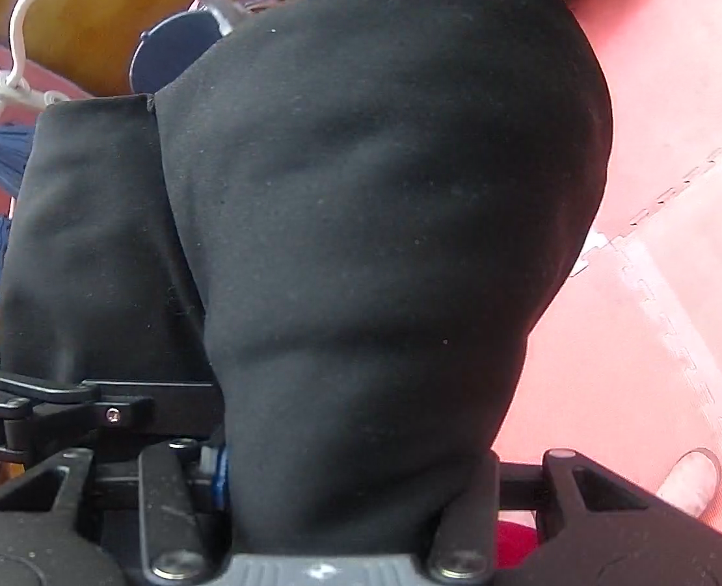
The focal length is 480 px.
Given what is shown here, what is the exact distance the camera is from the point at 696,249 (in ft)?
2.459

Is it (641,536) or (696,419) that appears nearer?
(641,536)

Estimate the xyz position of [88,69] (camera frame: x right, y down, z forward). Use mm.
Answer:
(-683, -585, 1002)

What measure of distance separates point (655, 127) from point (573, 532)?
3.422ft

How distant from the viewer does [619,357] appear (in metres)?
0.800

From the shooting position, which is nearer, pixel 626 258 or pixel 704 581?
pixel 704 581

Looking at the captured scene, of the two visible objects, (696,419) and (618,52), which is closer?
(696,419)

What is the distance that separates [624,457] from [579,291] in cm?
32.6

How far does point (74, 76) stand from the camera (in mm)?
995

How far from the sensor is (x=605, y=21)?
3.044ft

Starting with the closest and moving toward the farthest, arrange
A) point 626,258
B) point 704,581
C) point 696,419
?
point 704,581
point 696,419
point 626,258

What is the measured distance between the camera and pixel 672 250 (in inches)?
30.67

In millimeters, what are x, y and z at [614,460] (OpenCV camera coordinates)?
(468, 298, 760)

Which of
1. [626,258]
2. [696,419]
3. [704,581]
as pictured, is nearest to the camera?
[704,581]

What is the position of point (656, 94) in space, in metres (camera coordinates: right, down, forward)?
(0.640, -0.433, 0.840)

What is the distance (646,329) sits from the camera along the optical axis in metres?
0.782

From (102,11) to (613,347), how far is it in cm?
134.5

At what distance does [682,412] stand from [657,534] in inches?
33.84

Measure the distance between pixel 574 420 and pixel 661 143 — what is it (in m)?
0.586

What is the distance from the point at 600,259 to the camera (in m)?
0.862

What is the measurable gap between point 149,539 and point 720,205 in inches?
39.79

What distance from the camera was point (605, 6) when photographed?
3.058 feet

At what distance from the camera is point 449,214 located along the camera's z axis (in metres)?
0.078
